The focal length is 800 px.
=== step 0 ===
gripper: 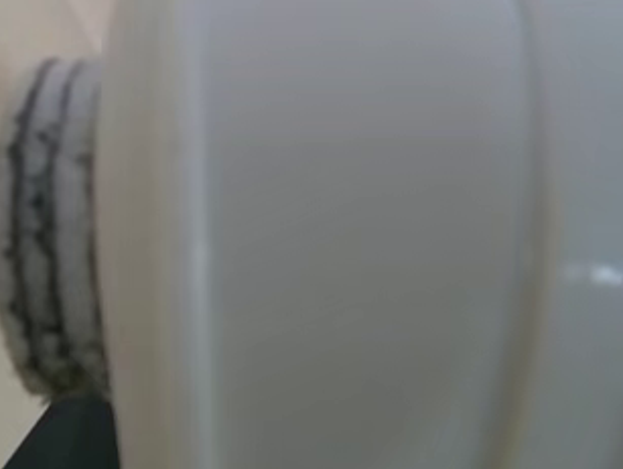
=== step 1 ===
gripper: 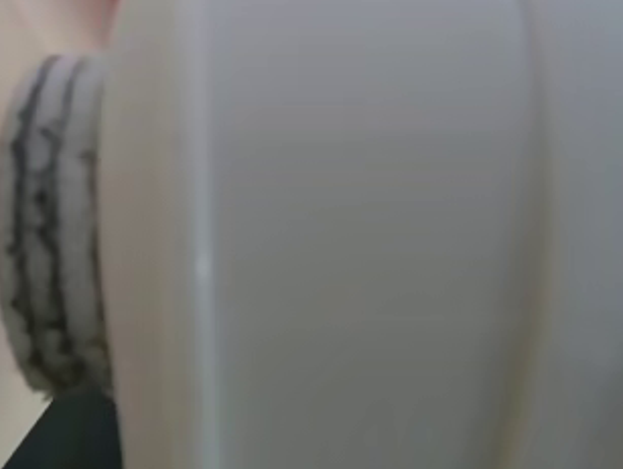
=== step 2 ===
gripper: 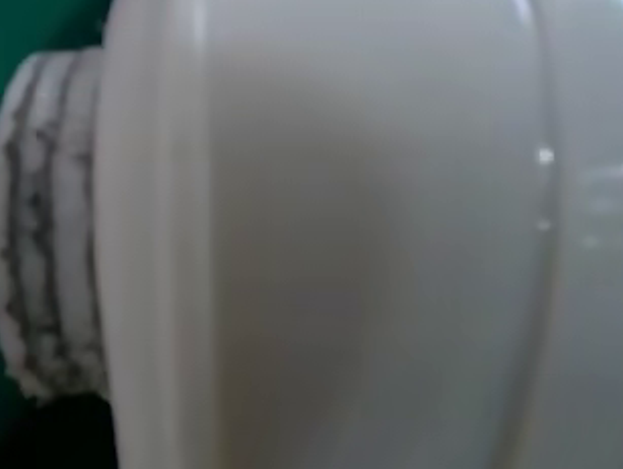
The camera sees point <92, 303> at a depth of 60 millimetres.
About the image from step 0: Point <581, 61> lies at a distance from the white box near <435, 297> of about 19 millimetres.
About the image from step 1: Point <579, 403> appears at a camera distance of 58 millimetres.
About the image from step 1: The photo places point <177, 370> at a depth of 52 millimetres.
